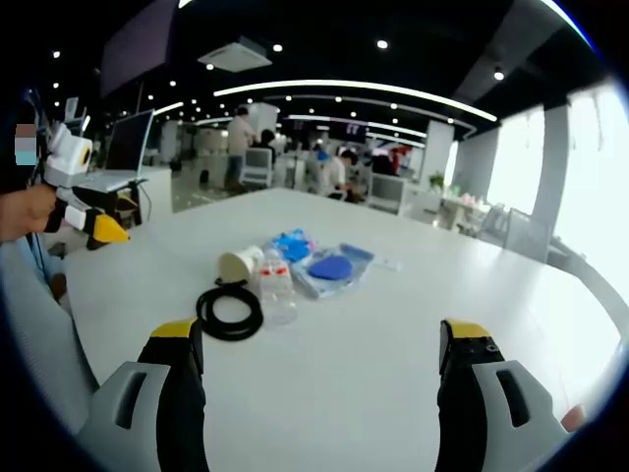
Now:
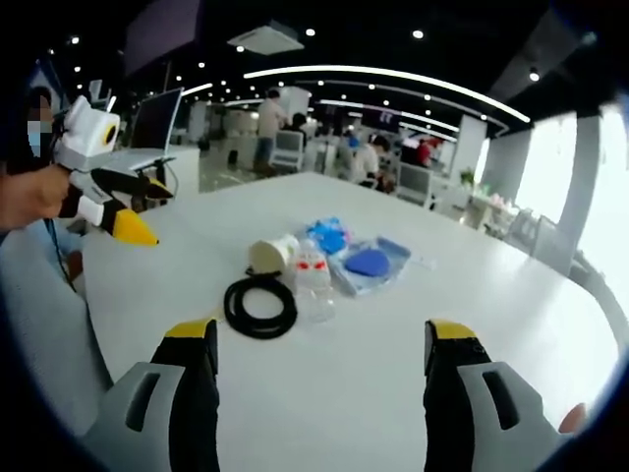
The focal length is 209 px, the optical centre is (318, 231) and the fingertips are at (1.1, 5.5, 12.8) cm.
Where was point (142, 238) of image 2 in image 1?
[119, 236]
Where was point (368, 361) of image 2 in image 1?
[333, 357]
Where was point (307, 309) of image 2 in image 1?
[271, 312]
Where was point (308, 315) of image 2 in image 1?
[272, 317]
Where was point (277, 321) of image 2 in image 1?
[245, 324]
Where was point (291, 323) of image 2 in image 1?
[258, 326]
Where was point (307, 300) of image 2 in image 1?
[271, 304]
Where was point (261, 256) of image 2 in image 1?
[228, 266]
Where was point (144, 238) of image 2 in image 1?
[120, 236]
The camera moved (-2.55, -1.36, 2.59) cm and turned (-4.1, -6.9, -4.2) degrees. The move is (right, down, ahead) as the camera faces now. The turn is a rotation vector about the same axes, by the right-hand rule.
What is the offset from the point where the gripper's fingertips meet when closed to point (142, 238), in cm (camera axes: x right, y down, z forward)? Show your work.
In image 1: (119, 236)
Lens distortion: too large to triangulate
Estimated depth ~ 14.3 cm
Right of the camera ~ -16.3 cm
Down from the camera ~ 0.7 cm
From the fingertips = (right, down, depth) - fingertips = (-16.3, 0.7, 14.3) - (1.1, 5.5, 12.8) = (-17.4, -4.8, 1.5) cm
Would closing now pinch that exact spot? no
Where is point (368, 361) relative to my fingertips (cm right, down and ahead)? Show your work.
In image 1: (333, 357)
Lens distortion: too large to triangulate
Estimated depth ~ 22.8 cm
Right of the camera ~ 6.4 cm
Down from the camera ~ 16.9 cm
From the fingertips = (right, down, depth) - fingertips = (6.4, 16.9, 22.8) - (1.1, 5.5, 12.8) = (5.3, 11.4, 10.0) cm
Would closing now pinch that exact spot? no
